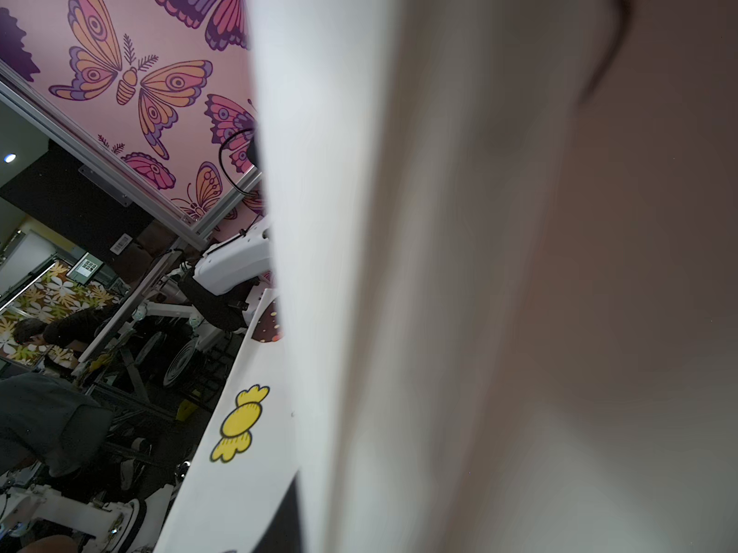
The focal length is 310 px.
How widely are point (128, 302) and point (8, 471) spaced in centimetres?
202.1

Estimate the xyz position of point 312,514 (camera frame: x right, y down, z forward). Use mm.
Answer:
(-15, 57, 81)

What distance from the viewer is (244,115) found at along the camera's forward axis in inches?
24.31

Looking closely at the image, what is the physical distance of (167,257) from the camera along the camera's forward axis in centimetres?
79.0

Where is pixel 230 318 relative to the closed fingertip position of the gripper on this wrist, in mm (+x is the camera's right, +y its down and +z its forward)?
(-214, 10, 384)

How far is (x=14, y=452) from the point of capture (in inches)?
68.49

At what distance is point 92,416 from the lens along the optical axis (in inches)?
80.83

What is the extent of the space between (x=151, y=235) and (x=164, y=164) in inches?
8.96

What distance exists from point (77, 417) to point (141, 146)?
225.3 centimetres

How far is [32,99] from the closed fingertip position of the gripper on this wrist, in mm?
824

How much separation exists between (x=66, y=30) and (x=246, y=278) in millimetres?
529

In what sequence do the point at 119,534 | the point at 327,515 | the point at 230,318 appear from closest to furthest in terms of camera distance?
the point at 327,515, the point at 230,318, the point at 119,534

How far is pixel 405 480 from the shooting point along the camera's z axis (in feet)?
0.39

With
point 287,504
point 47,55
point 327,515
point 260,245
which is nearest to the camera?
point 287,504

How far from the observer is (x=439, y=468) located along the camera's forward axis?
5.06 inches

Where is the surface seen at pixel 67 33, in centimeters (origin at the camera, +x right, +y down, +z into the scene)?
(-51.1, -38.4, 51.1)

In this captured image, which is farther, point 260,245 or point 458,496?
point 260,245

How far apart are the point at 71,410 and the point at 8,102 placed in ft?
7.23

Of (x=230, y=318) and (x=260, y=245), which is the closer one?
(x=260, y=245)

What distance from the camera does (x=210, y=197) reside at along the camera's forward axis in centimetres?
68.8

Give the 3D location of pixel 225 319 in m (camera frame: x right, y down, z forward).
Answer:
(-0.223, 0.061, 0.480)

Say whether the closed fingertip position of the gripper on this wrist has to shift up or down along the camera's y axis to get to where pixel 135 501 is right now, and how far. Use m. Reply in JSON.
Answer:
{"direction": "down", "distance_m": 0.477}

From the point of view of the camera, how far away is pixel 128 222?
0.75 m

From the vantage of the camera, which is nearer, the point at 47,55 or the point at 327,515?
the point at 327,515

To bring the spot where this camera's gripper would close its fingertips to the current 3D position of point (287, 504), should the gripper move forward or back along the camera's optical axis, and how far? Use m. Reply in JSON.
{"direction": "back", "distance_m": 0.029}

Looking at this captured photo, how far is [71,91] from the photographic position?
551mm

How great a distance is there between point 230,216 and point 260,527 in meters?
0.70
